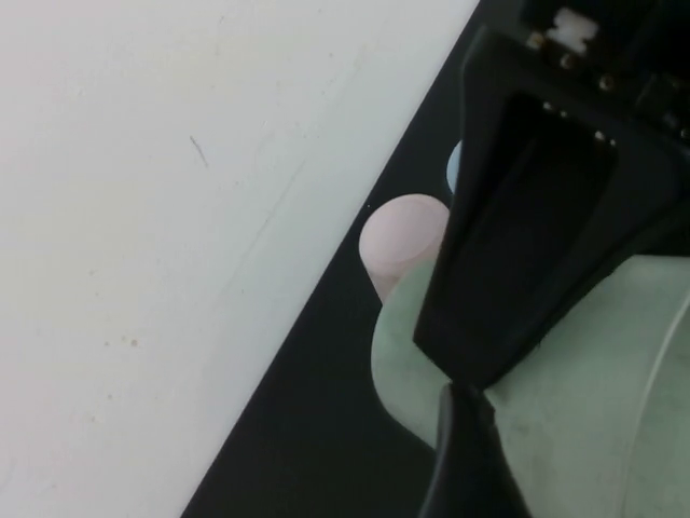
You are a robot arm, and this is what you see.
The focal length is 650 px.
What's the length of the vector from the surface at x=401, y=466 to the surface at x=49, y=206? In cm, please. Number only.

29.8

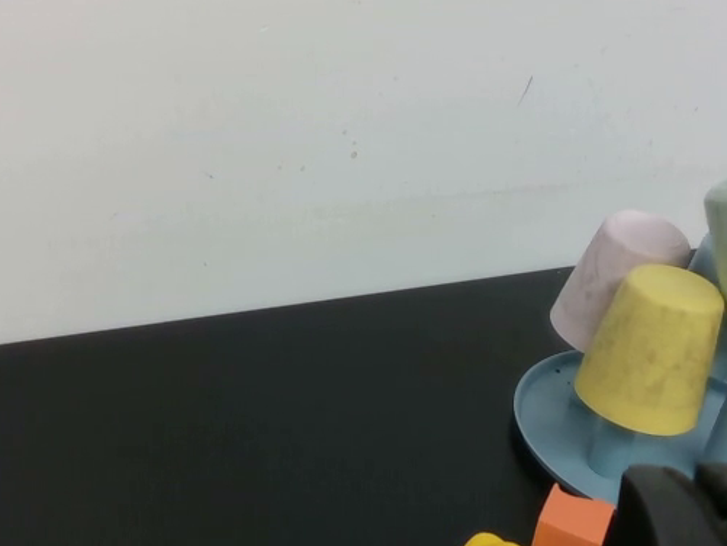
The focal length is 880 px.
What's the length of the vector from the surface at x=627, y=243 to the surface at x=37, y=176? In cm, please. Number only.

39.0

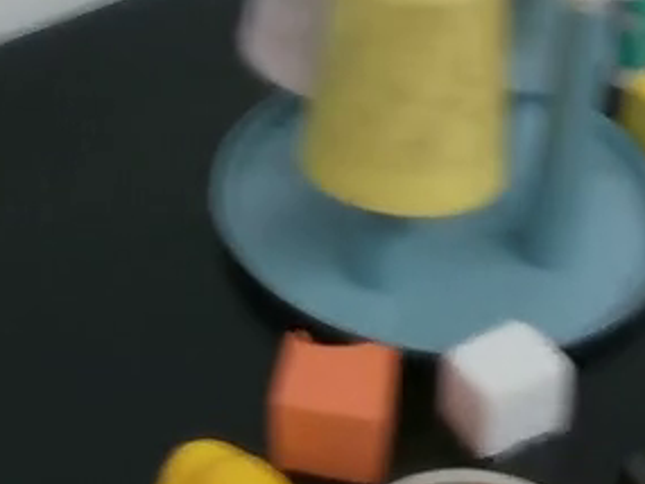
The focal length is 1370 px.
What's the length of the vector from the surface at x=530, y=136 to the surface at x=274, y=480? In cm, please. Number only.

21.5

